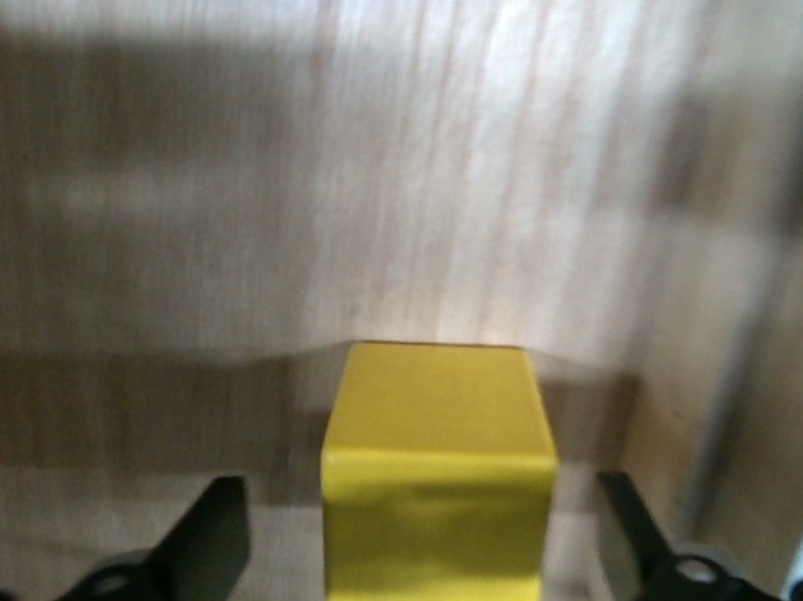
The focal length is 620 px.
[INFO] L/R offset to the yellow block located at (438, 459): 0.5 cm to the right.
